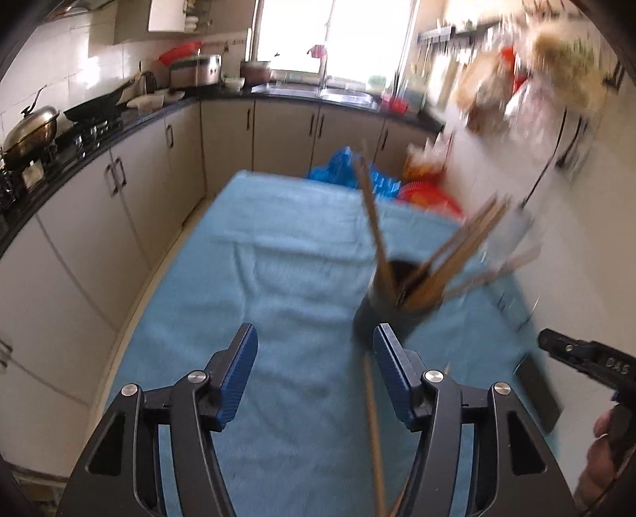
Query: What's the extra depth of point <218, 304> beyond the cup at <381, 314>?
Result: 5.4 centimeters
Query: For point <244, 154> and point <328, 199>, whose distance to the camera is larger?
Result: point <244, 154>
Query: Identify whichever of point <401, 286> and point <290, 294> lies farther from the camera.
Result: point <290, 294>
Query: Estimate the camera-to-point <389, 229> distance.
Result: 47.3 centimeters
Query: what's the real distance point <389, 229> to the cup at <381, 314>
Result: 27.0 centimeters
